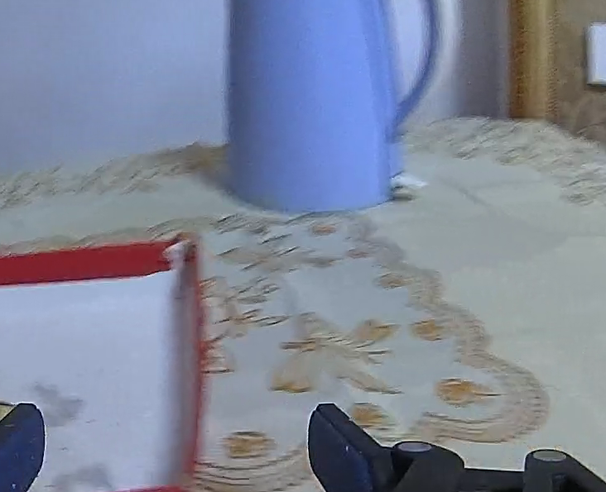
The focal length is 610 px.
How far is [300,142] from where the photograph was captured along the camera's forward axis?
475mm

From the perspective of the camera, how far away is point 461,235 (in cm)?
43.9

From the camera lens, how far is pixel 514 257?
0.40 meters

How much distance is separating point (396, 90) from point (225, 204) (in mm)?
169

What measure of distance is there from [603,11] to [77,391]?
2.992 ft

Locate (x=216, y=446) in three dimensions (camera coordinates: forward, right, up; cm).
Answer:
(23.3, -3.2, -7.9)

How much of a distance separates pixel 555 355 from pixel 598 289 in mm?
91

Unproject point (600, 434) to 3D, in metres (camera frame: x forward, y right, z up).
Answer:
(0.235, 0.131, -0.077)

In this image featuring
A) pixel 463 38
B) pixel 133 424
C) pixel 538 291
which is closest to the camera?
pixel 133 424

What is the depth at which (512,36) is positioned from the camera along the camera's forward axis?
0.87 meters

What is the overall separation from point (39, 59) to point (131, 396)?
3.494 feet

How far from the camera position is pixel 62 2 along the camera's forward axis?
1.07 m

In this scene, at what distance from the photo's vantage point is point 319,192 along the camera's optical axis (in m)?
0.48

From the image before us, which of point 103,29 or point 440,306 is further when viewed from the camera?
point 103,29

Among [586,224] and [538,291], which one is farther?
[586,224]

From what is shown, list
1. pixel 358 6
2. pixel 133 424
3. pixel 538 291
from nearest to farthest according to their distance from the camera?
pixel 133 424 → pixel 538 291 → pixel 358 6

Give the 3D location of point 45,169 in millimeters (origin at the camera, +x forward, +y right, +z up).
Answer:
(632, -278, 86)

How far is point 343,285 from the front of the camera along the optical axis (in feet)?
1.19

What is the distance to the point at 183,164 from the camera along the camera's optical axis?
2.033ft

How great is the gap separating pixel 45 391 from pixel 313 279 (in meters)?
0.17

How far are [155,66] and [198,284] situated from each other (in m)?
0.92

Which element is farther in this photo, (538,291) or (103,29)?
(103,29)

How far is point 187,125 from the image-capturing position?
114.5 centimetres
